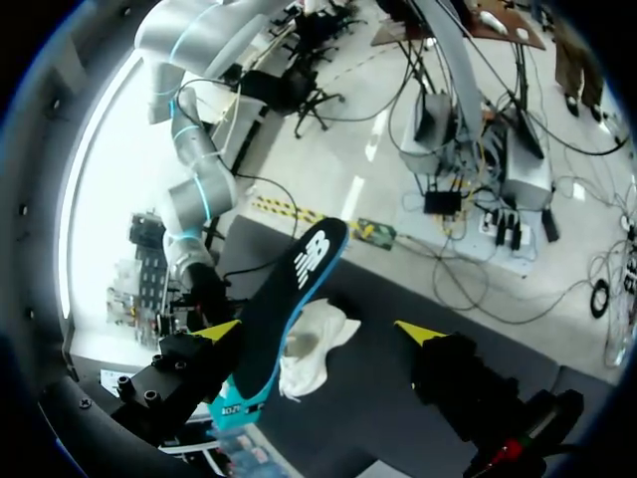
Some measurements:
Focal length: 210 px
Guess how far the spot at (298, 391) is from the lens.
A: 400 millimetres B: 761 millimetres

A

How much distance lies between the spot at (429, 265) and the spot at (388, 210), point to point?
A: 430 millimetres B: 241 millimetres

A

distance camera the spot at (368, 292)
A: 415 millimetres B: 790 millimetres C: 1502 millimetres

A

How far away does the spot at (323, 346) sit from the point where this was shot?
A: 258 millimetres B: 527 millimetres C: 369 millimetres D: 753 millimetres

C

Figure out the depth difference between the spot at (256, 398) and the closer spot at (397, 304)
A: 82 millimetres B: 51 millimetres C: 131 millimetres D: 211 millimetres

C

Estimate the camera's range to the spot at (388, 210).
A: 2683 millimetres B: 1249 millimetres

B

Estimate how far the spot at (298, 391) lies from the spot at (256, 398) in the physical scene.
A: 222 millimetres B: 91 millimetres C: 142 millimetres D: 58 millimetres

A

